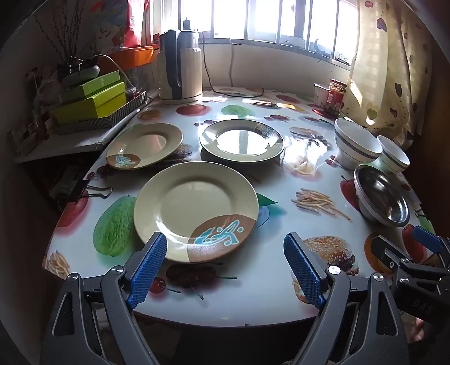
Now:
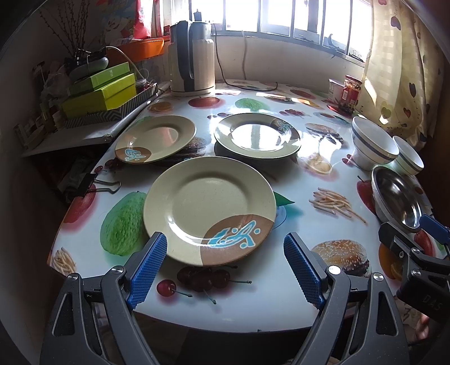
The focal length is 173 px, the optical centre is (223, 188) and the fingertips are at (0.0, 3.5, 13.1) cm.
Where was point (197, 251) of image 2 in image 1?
[184, 250]
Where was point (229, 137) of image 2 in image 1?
[214, 143]
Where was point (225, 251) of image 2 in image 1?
[211, 248]
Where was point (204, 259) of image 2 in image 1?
[191, 257]
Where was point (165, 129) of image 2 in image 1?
[154, 136]
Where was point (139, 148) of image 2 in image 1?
[129, 155]
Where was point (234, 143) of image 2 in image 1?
[219, 149]
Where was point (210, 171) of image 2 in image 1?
[196, 176]
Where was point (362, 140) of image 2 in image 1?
[344, 141]
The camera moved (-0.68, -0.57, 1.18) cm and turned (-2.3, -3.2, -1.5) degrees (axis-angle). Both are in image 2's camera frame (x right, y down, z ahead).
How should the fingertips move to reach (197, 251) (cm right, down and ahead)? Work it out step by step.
In image 1: (184, 250)
Lens distortion: small
Without the rotation = (184, 250) rotated by (2.3, 3.2, 1.5) degrees = (193, 241)
Shift in y = 241 - 251 = -10 px
Pixels from centre = 241 - 188 = 53 px
Depth = (focal length * move down - pixels from centre * move ahead) / shift = (173 * (-0.57) - 53 * 1.18) / (-10) = (-98.61 - 62.54) / (-10) = -161.15 / (-10) = 16.1 cm
Right of the camera ≈ -2.6 cm
Down from the camera ≈ 6.2 cm
Offset = (right, down, depth) - fingertips = (-2.6, 6.2, 16.1) - (0.0, 3.5, 13.1) = (-2.6, 2.7, 3.0) cm
Between the fingers? no
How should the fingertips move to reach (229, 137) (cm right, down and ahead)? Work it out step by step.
In image 1: (214, 143)
Lens distortion: small
Without the rotation = (214, 143) rotated by (2.3, 3.2, 1.5) degrees = (225, 135)
Shift in x = 225 - 229 = -4 px, too small to triangulate
Depth ≈ 27.1 cm
Right of the camera ≈ 0.8 cm
Down from the camera ≈ -8.2 cm
Offset = (right, down, depth) - fingertips = (0.8, -8.2, 27.1) - (0.0, 3.5, 13.1) = (0.8, -11.7, 14.0) cm
Between the fingers? no
